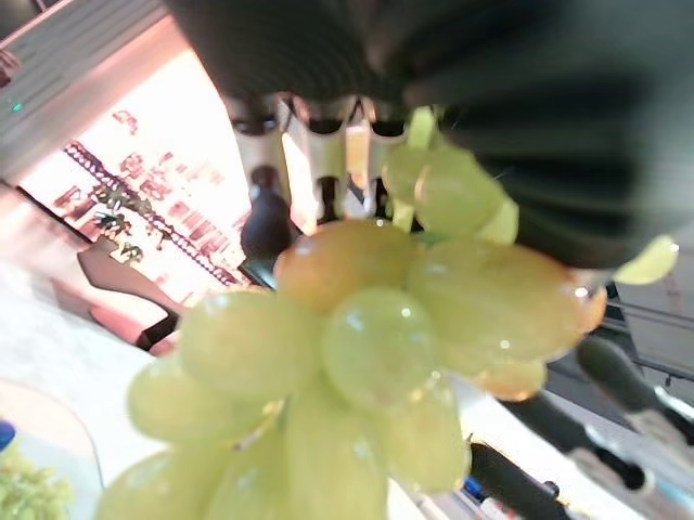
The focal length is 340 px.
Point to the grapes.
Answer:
(369, 326)

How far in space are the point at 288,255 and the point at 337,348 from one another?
0.03 meters

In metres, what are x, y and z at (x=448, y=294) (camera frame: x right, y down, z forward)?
(0.020, 0.003, 0.071)

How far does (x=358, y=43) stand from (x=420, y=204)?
0.155 feet

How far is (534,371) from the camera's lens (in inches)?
3.39

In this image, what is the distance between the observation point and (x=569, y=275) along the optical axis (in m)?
0.07

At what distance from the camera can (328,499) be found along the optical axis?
69 mm

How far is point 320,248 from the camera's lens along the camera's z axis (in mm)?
88

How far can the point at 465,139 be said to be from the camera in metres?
0.06

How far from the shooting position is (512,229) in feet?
0.25

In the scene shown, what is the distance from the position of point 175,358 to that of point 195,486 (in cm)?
3.0

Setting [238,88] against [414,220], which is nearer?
[238,88]

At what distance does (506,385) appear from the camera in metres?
0.09

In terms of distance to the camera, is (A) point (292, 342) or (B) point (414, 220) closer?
(A) point (292, 342)

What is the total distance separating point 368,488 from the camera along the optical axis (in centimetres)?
7.0

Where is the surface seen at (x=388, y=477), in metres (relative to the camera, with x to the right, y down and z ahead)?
(0.007, 0.043, 0.075)
